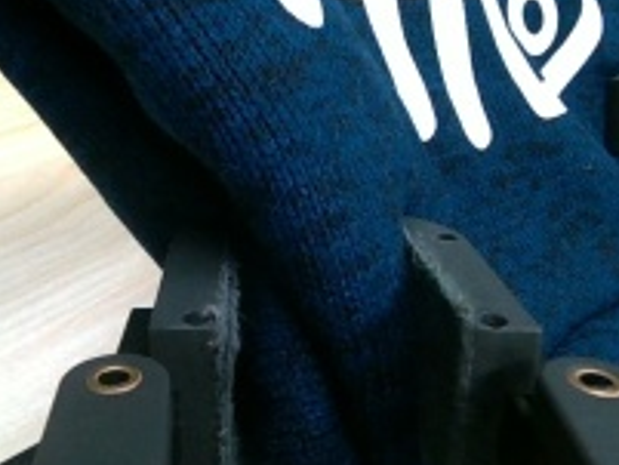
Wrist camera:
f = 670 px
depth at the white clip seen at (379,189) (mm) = not in view
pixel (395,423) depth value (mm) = 91
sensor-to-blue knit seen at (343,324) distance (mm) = 88
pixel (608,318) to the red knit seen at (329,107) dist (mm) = red knit not visible
